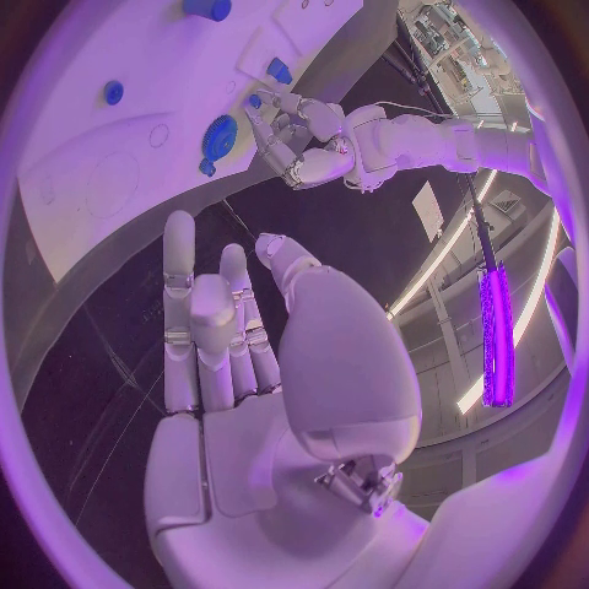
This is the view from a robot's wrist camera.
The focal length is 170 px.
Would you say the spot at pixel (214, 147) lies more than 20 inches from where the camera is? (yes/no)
No.
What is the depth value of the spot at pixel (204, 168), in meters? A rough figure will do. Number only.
0.19
